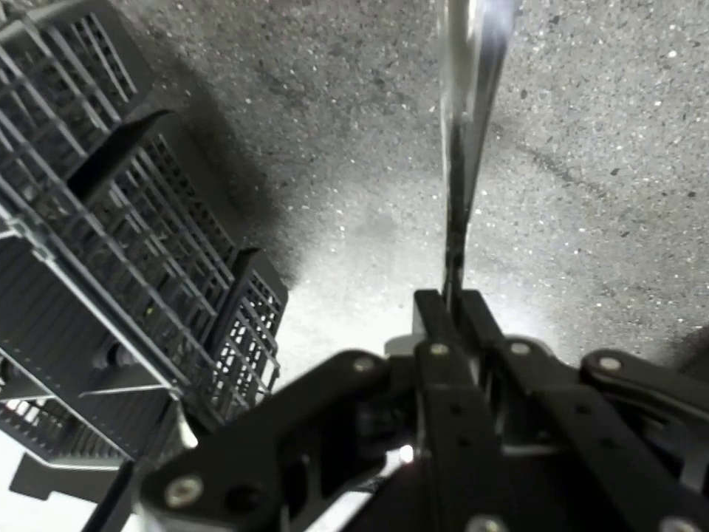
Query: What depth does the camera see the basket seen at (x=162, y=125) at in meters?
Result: 0.281 m
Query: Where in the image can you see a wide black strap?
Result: Not in the image
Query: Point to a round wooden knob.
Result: Not found
